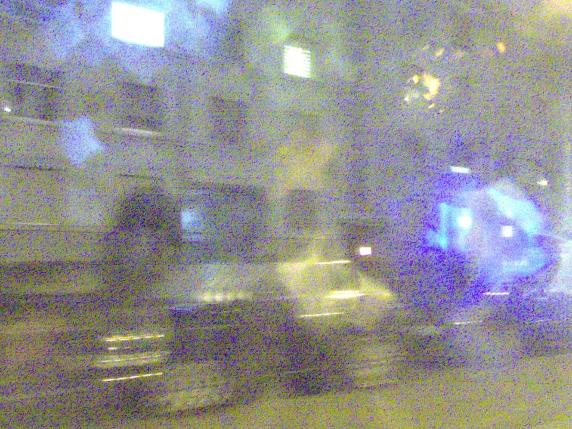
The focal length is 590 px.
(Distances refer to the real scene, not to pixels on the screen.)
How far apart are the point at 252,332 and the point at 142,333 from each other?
108 cm

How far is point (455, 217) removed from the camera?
3077 centimetres

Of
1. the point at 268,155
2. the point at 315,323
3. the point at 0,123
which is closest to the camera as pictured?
the point at 315,323

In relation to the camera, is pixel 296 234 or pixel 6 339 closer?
pixel 6 339

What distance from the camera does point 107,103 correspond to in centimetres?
1874

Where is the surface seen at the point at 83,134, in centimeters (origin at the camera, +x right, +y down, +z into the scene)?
(-646, -247, 1810)

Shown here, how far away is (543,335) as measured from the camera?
9.52 metres

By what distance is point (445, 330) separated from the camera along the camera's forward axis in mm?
8432

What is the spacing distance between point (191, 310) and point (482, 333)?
180 inches

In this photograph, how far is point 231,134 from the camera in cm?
2201

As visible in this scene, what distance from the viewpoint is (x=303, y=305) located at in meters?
6.16

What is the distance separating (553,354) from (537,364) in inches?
47.4

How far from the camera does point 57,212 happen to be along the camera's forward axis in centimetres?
1747

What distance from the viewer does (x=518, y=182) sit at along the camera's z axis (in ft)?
111

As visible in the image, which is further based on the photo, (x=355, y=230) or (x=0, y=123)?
(x=355, y=230)

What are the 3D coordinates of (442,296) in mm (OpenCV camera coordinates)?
(2137, 1104, 8617)

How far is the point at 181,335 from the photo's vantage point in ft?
17.2

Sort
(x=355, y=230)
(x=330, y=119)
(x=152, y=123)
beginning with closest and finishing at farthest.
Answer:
(x=152, y=123)
(x=330, y=119)
(x=355, y=230)

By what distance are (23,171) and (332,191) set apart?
1274 cm

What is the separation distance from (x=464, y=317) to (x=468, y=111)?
2469 cm

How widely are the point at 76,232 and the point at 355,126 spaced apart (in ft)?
45.4

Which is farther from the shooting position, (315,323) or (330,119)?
(330,119)

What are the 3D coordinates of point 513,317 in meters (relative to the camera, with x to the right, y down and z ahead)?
(3.11, 1.39, 8.72)
